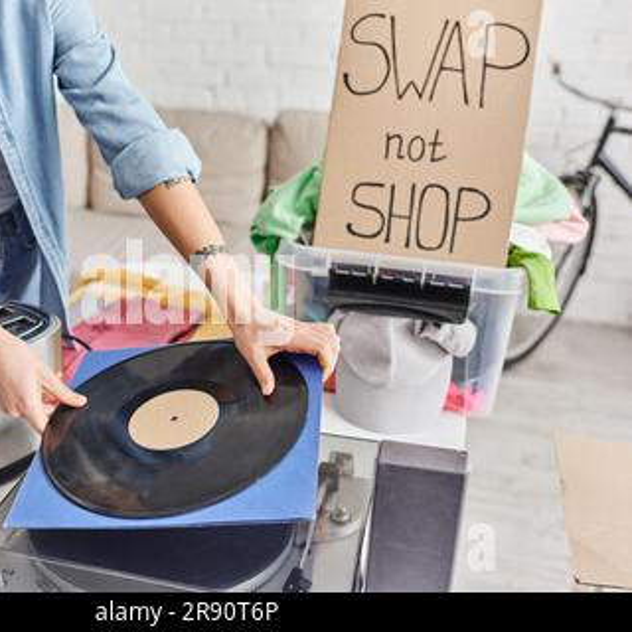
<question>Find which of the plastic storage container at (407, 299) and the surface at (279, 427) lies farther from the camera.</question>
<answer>plastic storage container at (407, 299)</answer>
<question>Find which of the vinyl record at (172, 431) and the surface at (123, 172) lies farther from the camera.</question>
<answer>surface at (123, 172)</answer>
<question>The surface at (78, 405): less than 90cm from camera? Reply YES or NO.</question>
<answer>NO</answer>
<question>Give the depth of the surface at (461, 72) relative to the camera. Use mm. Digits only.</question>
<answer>1703</answer>
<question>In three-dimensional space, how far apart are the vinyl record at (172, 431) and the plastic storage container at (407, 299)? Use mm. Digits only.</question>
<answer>432</answer>
